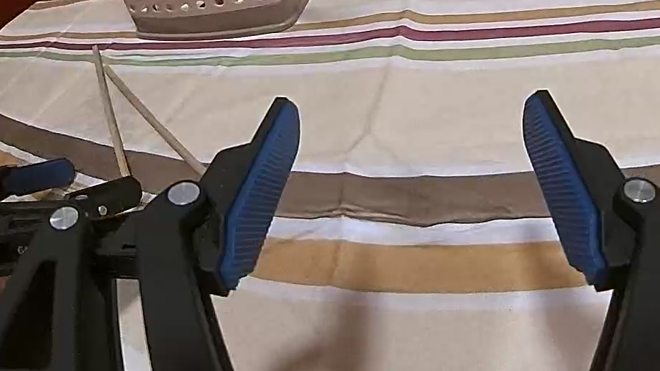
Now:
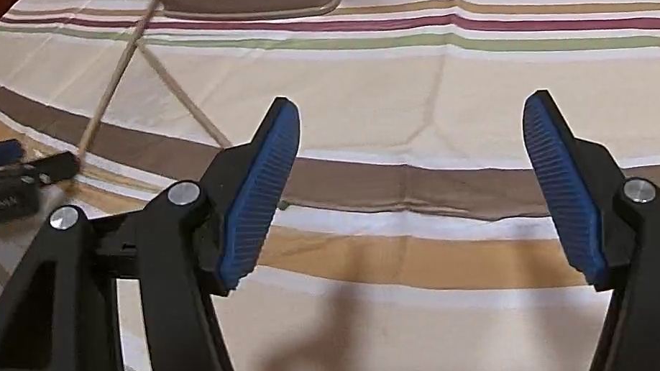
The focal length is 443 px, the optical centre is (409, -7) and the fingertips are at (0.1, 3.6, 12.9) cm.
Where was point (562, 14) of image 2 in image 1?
[514, 21]
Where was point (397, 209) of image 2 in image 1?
[334, 215]
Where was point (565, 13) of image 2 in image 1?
[517, 20]
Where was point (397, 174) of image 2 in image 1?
[338, 182]
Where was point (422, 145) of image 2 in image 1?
[362, 154]
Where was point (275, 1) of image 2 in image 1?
[236, 19]
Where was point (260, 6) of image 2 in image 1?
[222, 25]
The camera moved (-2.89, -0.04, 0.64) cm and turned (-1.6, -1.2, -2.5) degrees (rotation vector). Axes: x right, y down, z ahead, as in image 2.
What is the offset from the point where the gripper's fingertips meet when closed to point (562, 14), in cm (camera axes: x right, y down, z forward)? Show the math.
Match in image 1: (514, 21)
Lens distortion: too large to triangulate
Depth ≈ 29.5 cm
Right of the camera ≈ 10.7 cm
Down from the camera ≈ 1.5 cm
Offset = (right, down, depth) − fingertips = (10.7, 1.5, 29.5) − (0.1, 3.6, 12.9) = (10.6, -2.1, 16.6) cm
If I closed now, would that point be between the fingertips? no
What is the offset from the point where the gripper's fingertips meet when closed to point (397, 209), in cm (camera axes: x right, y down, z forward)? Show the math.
Match in image 1: (334, 215)
Lens distortion: too large to triangulate
Depth ≈ 18.4 cm
Right of the camera ≈ -0.6 cm
Down from the camera ≈ 9.8 cm
Offset = (right, down, depth) − fingertips = (-0.6, 9.8, 18.4) − (0.1, 3.6, 12.9) = (-0.7, 6.2, 5.5) cm
If I closed now, would that point be between the fingertips? no
